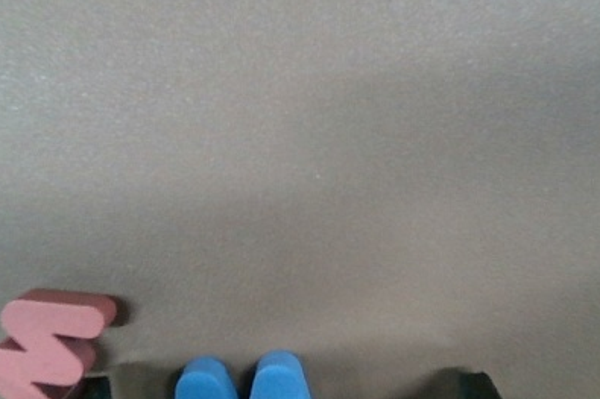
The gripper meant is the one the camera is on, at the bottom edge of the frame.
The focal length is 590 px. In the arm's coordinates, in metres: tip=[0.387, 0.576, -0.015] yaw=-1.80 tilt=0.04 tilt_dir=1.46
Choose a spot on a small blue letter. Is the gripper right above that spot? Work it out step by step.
Small blue letter: at (205, 395)
Spot straight below the gripper: (286, 383)
Error right in the picture ≈ -0.018 m
Error up in the picture ≈ 0.006 m (measured parallel to the ground, though from here the point appears below the landing spot)
Picture right, in the arm's axes = (cos(yaw), sin(yaw)) = (cos(-1.80), sin(-1.80)) = (-0.227, -0.974)
Picture up, in the arm's axes = (-sin(yaw), cos(yaw)) = (0.974, -0.227)
Move = error right × picture right + error up × picture up = -0.018 × (-0.227, -0.974) + 0.006 × (0.974, -0.227) = (0.010, 0.016) m
New position = tip + move = (0.387, 0.576) + (0.010, 0.016) = (0.397, 0.592) m
Length of the move = √(0.010² + 0.016²) = 0.019 m
Lined up (within 0.02 m)? 0.019 < 0.02, so yes
